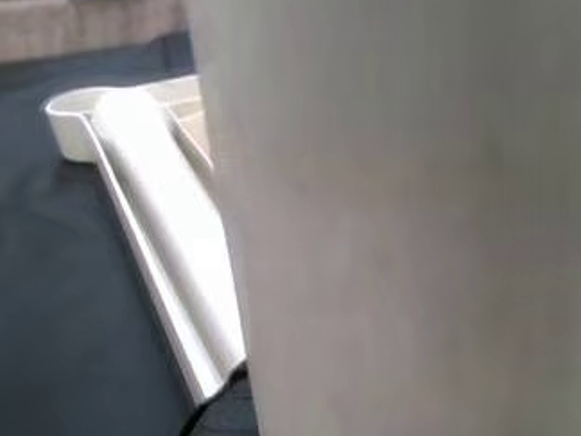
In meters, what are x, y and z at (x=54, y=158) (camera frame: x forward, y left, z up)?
(0.500, 0.154, 0.037)

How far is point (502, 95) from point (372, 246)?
1.3 cm

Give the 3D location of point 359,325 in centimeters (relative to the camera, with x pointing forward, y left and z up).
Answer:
(5.2, -0.5, -0.8)

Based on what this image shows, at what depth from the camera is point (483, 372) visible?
0.050 metres

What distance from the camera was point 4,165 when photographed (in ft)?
1.635

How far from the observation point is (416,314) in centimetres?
5.0

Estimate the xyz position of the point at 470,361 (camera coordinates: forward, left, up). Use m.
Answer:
(0.050, -0.013, -0.010)

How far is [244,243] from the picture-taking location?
0.188ft

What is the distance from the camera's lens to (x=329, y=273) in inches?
2.05

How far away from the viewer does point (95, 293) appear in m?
0.339

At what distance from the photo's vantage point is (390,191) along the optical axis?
0.162 ft

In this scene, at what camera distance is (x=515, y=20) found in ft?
0.155

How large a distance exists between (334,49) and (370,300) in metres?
0.018

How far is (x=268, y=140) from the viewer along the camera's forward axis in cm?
5.3
